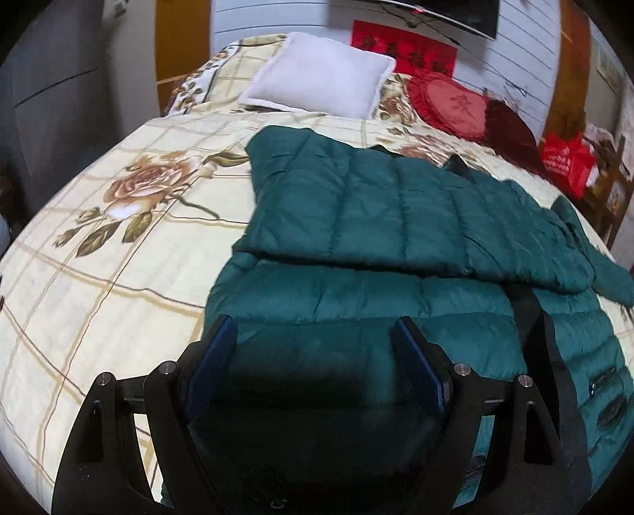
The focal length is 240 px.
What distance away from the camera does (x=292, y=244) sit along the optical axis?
15.1cm

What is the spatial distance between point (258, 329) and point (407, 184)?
161mm

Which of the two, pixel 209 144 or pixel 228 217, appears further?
pixel 209 144

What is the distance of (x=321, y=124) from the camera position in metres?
0.508

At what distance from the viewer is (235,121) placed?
490mm

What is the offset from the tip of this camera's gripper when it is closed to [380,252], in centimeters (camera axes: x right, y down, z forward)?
(4.1, -4.0, 1.7)

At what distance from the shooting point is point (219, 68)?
2.063 feet

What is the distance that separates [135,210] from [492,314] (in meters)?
0.371

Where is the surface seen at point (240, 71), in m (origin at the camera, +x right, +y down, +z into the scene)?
(-0.258, -0.663, 0.643)

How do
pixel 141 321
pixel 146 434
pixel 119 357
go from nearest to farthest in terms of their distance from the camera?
pixel 146 434, pixel 119 357, pixel 141 321

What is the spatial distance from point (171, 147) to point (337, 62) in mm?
563

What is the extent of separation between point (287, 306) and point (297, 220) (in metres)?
0.056

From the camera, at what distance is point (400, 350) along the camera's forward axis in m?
0.102

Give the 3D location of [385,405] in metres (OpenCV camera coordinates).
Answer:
(0.032, 0.065, 0.093)

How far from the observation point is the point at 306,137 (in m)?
0.226

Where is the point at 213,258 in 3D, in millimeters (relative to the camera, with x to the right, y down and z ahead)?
(-84, -2, 193)

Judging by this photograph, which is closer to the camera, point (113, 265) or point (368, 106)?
point (113, 265)

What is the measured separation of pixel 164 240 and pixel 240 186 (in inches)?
4.54

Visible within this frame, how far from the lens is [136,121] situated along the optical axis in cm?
98.4

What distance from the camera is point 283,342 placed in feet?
0.372

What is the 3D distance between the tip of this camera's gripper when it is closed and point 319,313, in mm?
7

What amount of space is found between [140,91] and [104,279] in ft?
4.583

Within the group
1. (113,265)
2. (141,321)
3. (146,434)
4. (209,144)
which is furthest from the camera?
(209,144)

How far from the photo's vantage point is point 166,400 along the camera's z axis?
0.178ft

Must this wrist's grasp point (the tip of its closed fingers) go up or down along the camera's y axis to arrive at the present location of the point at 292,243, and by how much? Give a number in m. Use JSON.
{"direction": "up", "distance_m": 0.045}

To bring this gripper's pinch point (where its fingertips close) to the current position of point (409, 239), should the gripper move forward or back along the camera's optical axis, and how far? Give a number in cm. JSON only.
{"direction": "forward", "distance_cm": 2.2}
